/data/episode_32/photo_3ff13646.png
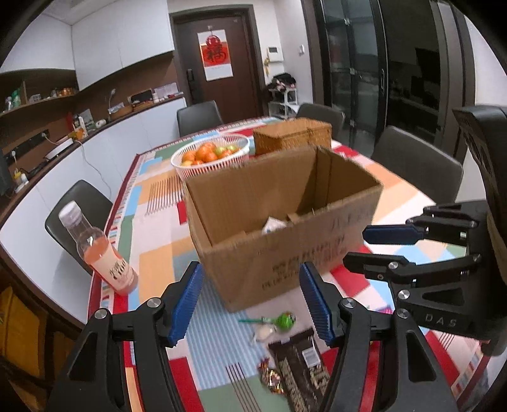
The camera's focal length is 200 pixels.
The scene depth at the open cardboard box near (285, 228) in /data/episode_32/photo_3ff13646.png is 178 mm.
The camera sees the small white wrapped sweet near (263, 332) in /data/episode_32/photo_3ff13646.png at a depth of 232 mm.
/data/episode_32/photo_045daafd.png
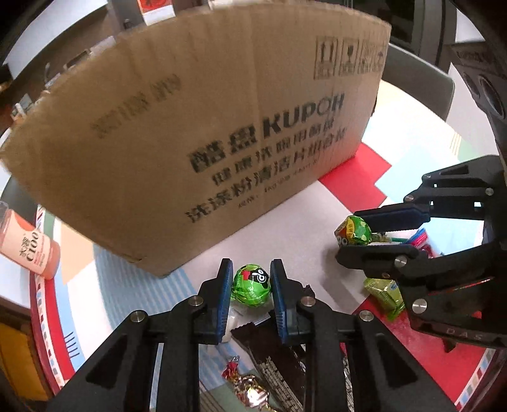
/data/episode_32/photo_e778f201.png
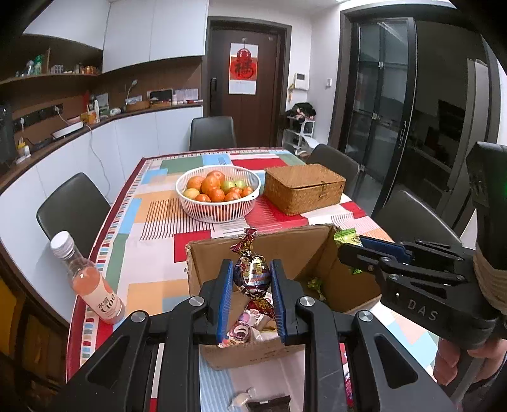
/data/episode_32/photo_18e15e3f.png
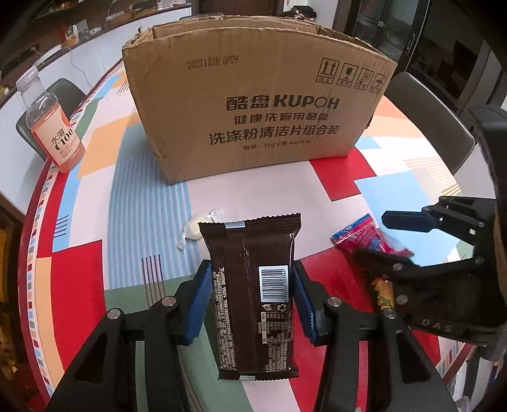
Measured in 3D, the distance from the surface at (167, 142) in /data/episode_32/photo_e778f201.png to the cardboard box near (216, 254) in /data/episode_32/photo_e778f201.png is 1820 mm.
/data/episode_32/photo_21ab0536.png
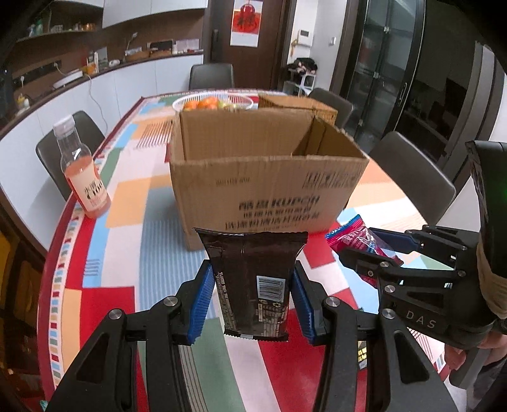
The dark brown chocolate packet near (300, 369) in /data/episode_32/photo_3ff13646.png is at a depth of 178 mm.
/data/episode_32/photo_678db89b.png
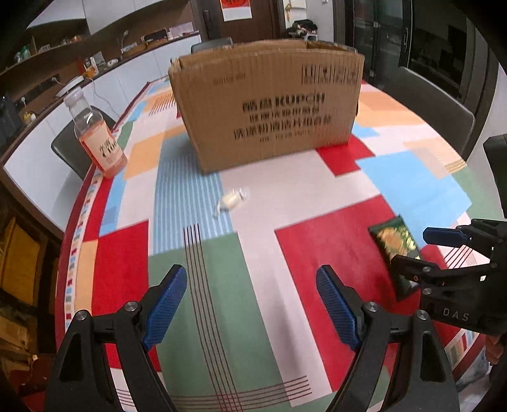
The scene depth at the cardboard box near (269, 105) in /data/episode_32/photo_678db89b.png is 198 mm.
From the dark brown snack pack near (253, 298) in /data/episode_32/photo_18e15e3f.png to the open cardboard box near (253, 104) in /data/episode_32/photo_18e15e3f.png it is 140 mm.
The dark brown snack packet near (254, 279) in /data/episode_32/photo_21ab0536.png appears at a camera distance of 107 mm.
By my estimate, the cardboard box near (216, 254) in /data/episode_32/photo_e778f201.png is 273 mm from the camera.
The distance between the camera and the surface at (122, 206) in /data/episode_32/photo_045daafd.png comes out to 74 mm.
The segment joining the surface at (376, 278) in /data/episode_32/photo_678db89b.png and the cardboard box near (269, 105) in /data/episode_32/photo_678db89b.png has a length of 221 mm.
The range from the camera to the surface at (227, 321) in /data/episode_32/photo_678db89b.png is 160 mm.
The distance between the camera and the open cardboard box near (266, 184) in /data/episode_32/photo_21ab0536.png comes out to 201 mm.
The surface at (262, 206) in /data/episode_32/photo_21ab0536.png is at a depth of 229 mm.
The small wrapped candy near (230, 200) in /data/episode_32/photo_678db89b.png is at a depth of 227 mm.
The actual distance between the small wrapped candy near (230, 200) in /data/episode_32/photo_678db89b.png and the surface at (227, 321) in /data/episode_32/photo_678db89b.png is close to 133 mm.
